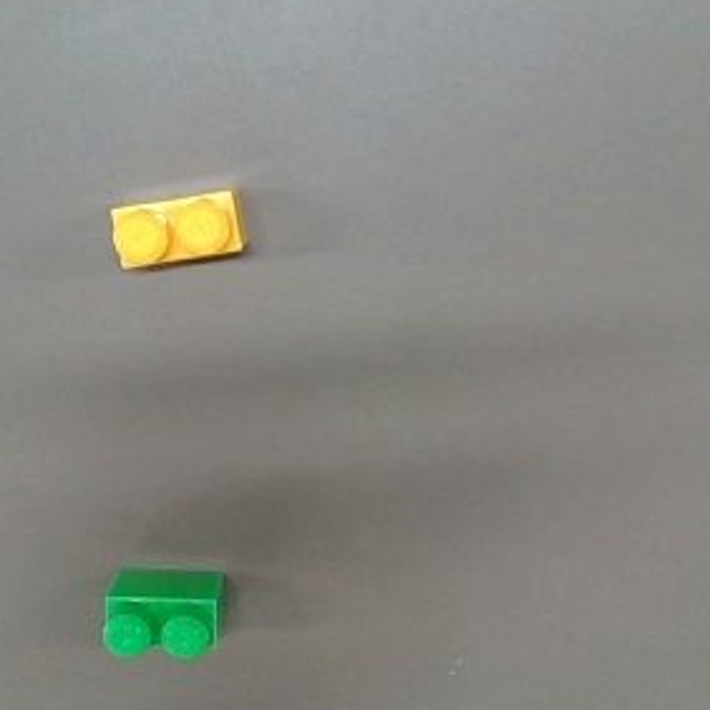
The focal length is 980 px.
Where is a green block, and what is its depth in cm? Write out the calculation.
Pixel: (172, 610)
Edge pixels: (107, 611), (223, 616)
Span in pixels = √((223 - 107)² + (616 - 611)²) = 116 px
Real span ≈ 6.4 cm
Distance = focal length × real span / span in pixels = 980 × 6.4 / 116 = 54.1 cm
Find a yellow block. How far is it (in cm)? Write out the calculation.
Pixel: (192, 227)
Edge pixels: (113, 239), (240, 220)
Span in pixels = √((240 - 113)² + (239 - 220)²) = 128 px
Real span ≈ 6.4 cm
Distance = focal length × real span / span in pixels = 980 × 6.4 / 128 = 49.0 cm
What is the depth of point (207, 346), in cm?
54.4
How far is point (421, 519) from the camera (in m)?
0.574
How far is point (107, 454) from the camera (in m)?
0.557
